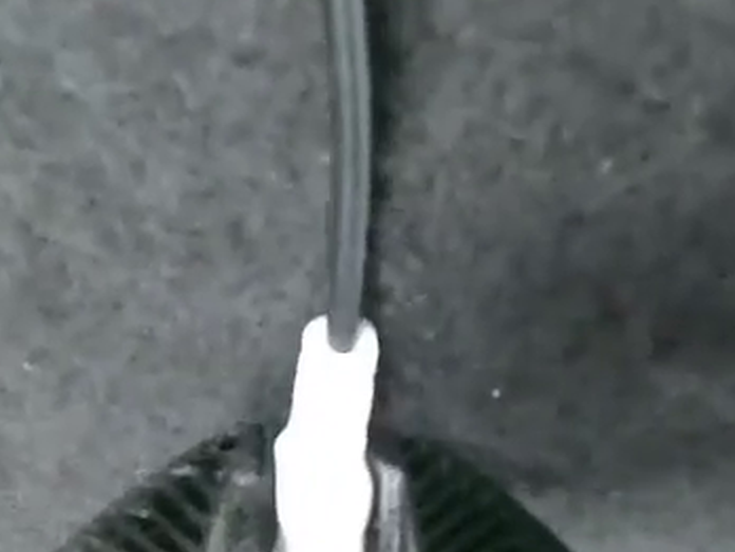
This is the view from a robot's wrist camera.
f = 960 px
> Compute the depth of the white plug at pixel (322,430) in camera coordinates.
11.0 cm
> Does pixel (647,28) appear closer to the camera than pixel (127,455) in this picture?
yes
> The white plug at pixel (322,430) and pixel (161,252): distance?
2.7 cm
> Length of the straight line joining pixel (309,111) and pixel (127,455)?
6.0 cm
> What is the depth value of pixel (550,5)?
8.0 cm
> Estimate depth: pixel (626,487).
12.0 cm
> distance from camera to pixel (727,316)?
10.0 cm
